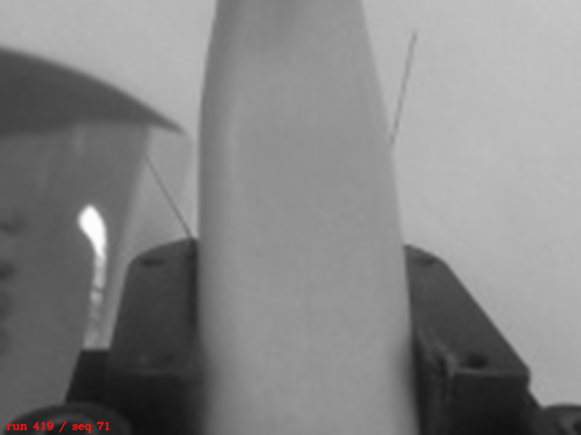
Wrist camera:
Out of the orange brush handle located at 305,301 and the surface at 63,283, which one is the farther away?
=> surface at 63,283
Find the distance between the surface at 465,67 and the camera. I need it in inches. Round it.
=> 10
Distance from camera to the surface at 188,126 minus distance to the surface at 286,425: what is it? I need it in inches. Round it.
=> 6
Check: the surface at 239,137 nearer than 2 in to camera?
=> No
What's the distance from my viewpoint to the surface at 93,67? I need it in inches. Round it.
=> 9
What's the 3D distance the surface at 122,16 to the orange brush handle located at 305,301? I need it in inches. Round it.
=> 7
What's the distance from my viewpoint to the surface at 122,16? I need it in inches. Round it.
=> 10
